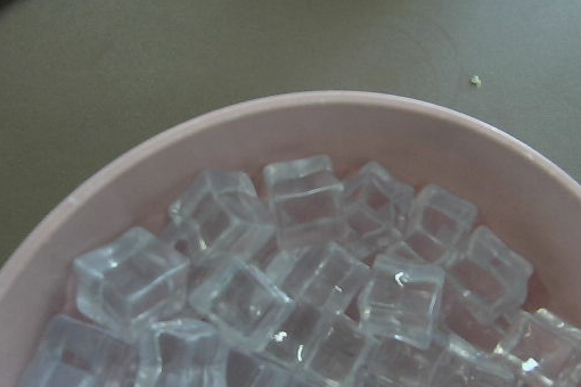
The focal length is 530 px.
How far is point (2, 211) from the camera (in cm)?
21.0
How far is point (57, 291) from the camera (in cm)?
14.0
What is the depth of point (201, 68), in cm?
23.4
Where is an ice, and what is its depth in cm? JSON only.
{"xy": [131, 279], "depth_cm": 14.3}
